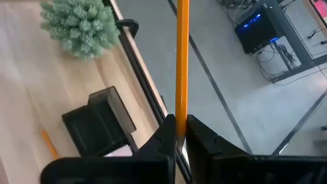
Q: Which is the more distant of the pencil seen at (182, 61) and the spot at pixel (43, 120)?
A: The spot at pixel (43, 120)
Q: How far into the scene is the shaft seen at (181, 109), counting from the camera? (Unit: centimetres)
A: 9.5cm
